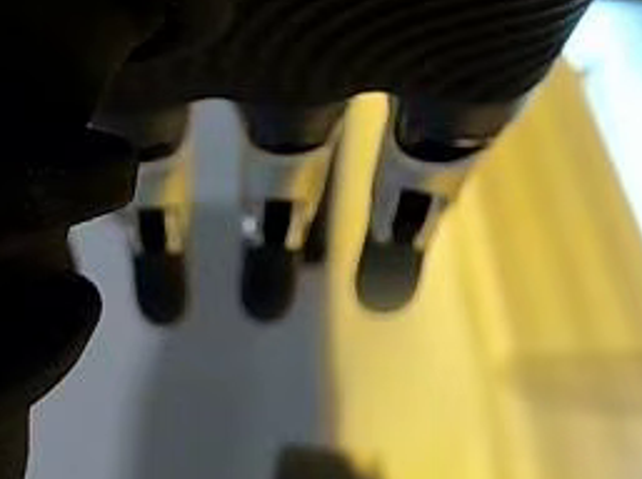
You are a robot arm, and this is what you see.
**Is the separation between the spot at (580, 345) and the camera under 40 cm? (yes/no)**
yes

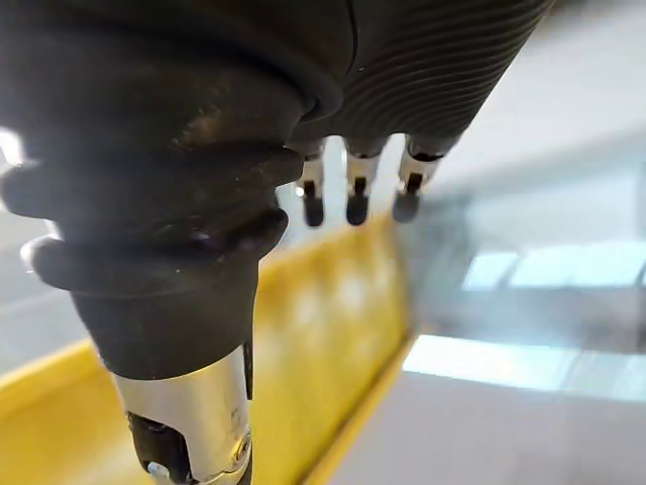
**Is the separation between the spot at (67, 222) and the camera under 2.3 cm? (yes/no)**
no

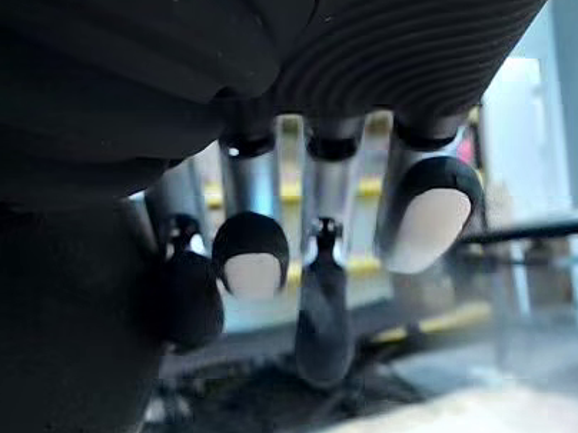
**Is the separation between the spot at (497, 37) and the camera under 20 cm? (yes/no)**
yes

